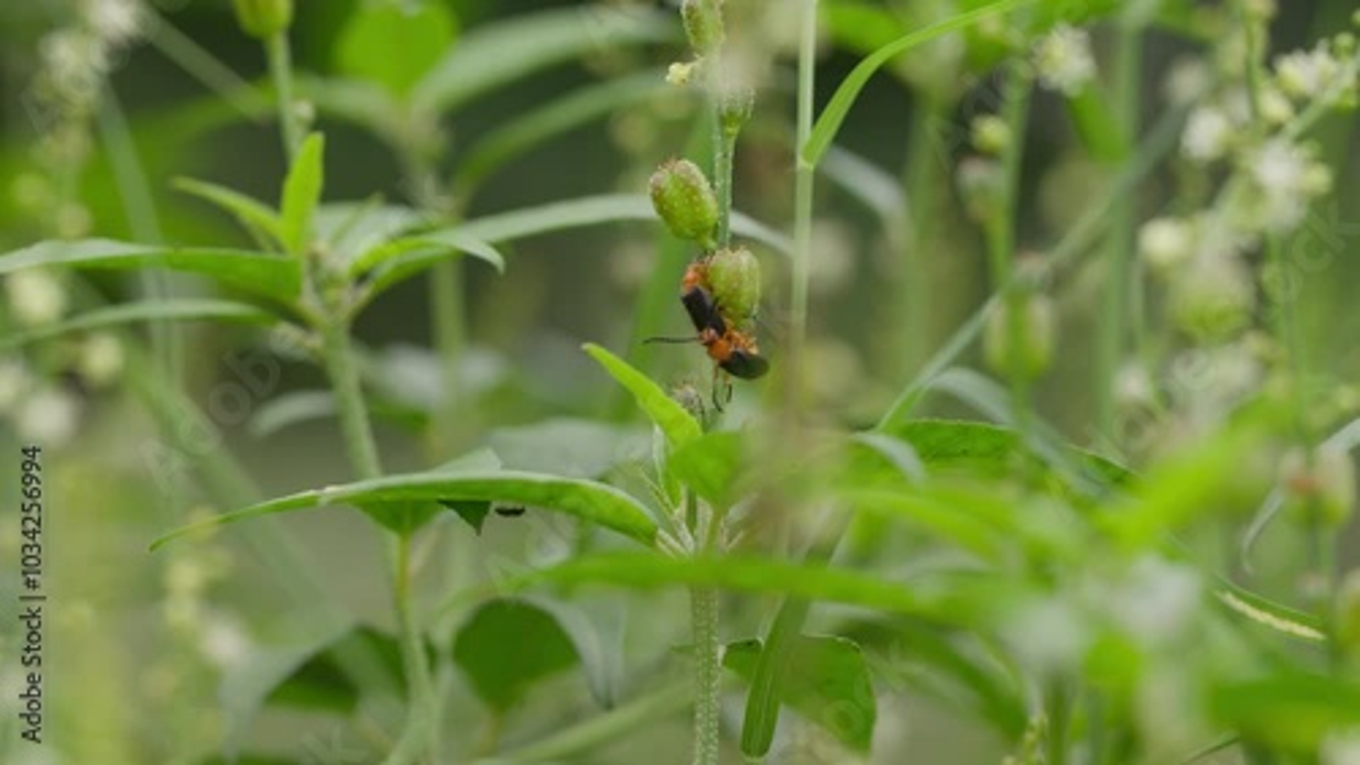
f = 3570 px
The estimated distance from the plant stem located at x=398, y=545 to the spiky seed pod located at x=684, y=200 is 2 in.
Seen from the camera, the plant stem located at x=398, y=545 lies at a depth of 11 in.
Between the spiky seed pod located at x=684, y=200 and point x=382, y=47, the greater distance from the camera belongs to point x=382, y=47.
In the comparison between point x=303, y=317 and point x=6, y=396, the closer to the camera is point x=303, y=317.
Point x=705, y=453 appears at a camera distance of 9 in.
